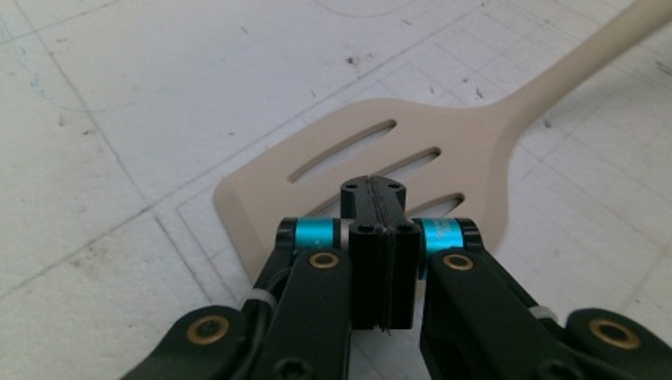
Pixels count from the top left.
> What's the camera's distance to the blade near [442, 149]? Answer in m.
0.134
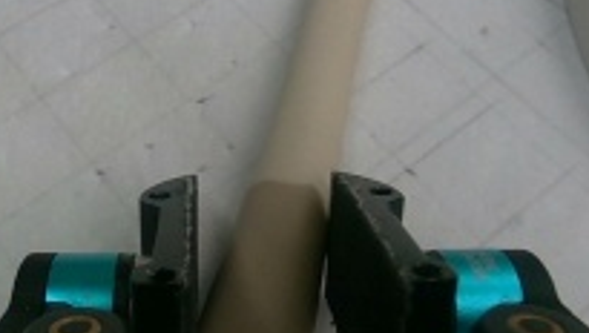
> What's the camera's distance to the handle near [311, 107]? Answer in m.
0.126
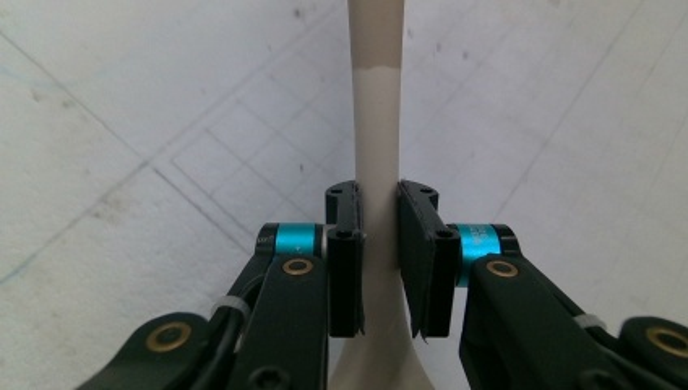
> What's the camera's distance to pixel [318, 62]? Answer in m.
0.169
